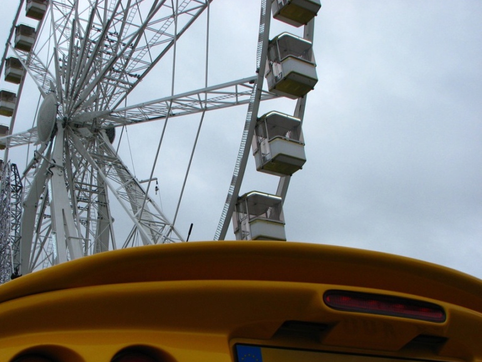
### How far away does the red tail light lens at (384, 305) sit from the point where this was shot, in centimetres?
156.6 centimetres

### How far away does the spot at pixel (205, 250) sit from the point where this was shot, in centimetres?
152.5 centimetres

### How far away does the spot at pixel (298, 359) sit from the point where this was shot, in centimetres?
151.6 centimetres

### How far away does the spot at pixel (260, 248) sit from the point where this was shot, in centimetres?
154.5 centimetres

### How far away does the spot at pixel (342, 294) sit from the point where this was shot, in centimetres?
154.8 centimetres

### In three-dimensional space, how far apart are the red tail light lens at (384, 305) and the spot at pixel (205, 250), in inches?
13.6 inches

